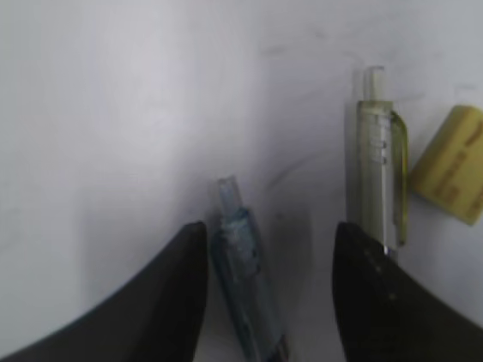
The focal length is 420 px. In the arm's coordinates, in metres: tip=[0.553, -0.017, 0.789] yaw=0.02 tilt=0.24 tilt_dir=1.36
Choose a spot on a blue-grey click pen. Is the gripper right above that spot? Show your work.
Blue-grey click pen: at (244, 285)
Where the gripper would land: (266, 241)
Gap right in the image ≈ -0.007 m
Gap up in the image ≈ -0.012 m
Image right, in the arm's axes = (cos(yaw), sin(yaw)) = (cos(0.02), sin(0.02)) = (1.000, 0.020)
Image up, in the arm's axes = (-sin(yaw), cos(yaw)) = (-0.020, 1.000)
Move = gap right · image right + gap up · image up = -0.007 · (1.000, 0.020) + (-0.012) · (-0.020, 1.000) = (-0.007, -0.012) m
New position = tip + move = (0.553, -0.017) + (-0.007, -0.012) = (0.546, -0.029) m
Distance to move = √((-0.007)² + (-0.012)²) = 0.014 m
Lined up (within 0.02 m)? 0.014 < 0.02, so yes
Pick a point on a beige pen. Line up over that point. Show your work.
Beige pen: at (377, 173)
Where the gripper would land: (266, 241)
Gap right in the image ≈ 0.034 m
Gap up in the image ≈ 0.023 m
Image right, in the arm's axes = (cos(yaw), sin(yaw)) = (cos(0.02), sin(0.02)) = (1.000, 0.020)
Image up, in the arm's axes = (-sin(yaw), cos(yaw)) = (-0.020, 1.000)
Move = gap right · image right + gap up · image up = 0.034 · (1.000, 0.020) + 0.023 · (-0.020, 1.000) = (0.034, 0.024) m
New position = tip + move = (0.553, -0.017) + (0.034, 0.024) = (0.587, 0.007) m
Distance to move = √(0.034² + 0.024²) = 0.042 m
Lined up to begin with (within 0.02 m)? 0.042 ≥ 0.02, so no
